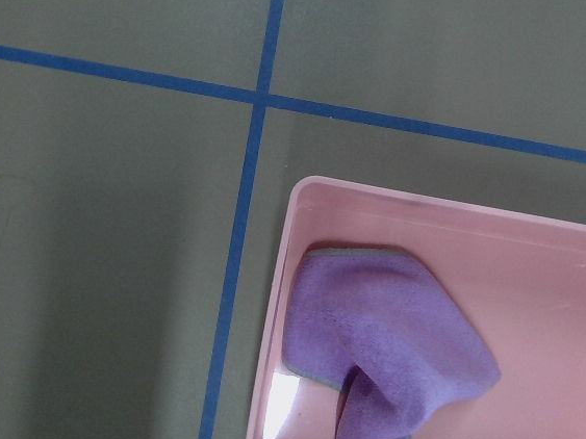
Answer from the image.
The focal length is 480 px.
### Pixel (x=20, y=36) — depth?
about 36.3 centimeters

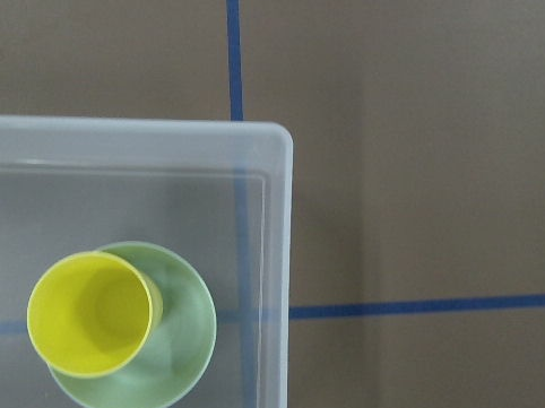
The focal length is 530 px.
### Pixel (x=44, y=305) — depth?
about 33.9 centimeters

